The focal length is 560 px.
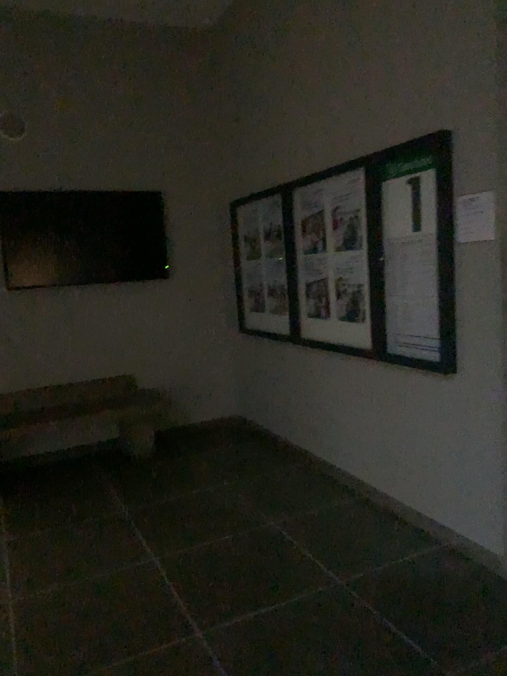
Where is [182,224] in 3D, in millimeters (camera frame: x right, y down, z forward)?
(-610, -922, 4875)

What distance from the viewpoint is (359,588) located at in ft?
8.16

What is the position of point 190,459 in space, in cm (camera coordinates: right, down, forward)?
(-48, 99, 430)

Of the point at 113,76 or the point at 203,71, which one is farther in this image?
the point at 203,71

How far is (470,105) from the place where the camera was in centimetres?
242

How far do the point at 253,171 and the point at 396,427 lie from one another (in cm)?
234

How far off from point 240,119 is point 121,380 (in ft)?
7.76

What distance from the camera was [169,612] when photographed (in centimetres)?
240

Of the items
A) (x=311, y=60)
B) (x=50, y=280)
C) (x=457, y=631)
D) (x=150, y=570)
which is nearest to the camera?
(x=457, y=631)

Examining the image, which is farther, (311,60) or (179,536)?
(311,60)

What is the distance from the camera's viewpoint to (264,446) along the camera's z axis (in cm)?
455

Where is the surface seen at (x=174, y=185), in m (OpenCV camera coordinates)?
(-0.67, -1.25, 4.81)

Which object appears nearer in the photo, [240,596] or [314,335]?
[240,596]

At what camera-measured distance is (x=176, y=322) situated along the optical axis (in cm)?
493

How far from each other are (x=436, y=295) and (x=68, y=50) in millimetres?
3457

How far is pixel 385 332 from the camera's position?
3.12 meters

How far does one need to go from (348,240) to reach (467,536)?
1.72m

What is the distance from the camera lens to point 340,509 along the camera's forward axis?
10.7 feet

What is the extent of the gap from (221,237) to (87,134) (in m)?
1.37

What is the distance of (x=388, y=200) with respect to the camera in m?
2.97

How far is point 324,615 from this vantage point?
7.64 feet

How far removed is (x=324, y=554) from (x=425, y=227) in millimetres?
1690

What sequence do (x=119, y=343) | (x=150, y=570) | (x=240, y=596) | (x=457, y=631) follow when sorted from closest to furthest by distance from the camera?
1. (x=457, y=631)
2. (x=240, y=596)
3. (x=150, y=570)
4. (x=119, y=343)
